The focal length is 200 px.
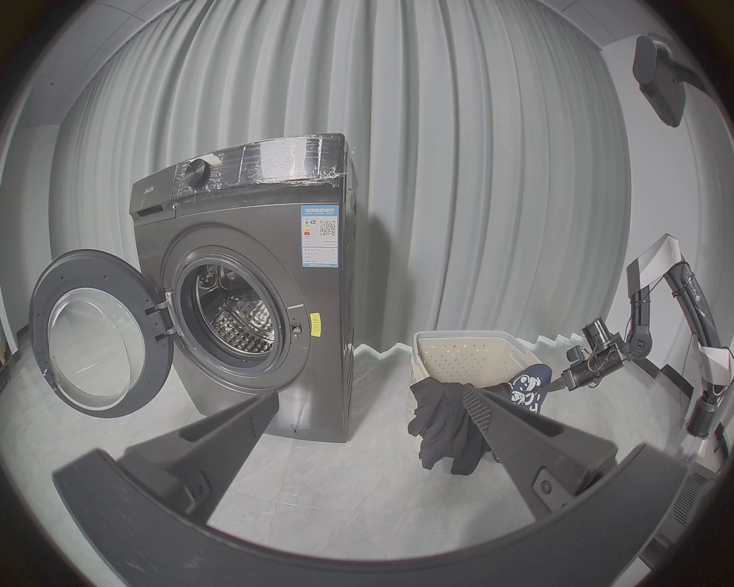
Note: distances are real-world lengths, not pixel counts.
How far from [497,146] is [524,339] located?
3.939 ft

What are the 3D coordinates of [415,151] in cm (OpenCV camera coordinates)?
(22.3, -65.3, 77.7)

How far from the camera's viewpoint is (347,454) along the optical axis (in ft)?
1.774

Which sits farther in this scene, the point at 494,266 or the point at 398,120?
the point at 494,266

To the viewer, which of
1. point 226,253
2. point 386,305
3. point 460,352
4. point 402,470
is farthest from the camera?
point 386,305

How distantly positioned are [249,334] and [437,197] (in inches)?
37.69

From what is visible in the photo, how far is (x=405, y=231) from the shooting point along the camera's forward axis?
0.889 meters

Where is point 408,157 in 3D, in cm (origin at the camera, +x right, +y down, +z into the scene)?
(18.3, -59.7, 75.8)

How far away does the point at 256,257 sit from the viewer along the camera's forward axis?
36.0cm

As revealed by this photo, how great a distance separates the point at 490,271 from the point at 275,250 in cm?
102.5

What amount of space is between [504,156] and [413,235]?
0.637m

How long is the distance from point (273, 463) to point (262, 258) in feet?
2.081

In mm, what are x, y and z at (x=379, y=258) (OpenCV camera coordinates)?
(57, -163, 913)

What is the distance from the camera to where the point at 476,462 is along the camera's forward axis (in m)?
0.417

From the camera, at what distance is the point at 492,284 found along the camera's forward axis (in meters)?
0.958

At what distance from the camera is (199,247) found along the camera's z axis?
0.355m

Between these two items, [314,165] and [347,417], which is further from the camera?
[347,417]

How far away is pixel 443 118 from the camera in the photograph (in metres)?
0.671

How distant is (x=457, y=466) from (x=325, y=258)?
66.7 cm

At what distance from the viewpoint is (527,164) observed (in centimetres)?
74.2

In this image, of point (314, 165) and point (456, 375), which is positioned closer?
point (314, 165)

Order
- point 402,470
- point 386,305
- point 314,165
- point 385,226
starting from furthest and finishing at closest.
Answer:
point 386,305
point 385,226
point 402,470
point 314,165

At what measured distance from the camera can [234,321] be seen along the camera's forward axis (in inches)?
26.30
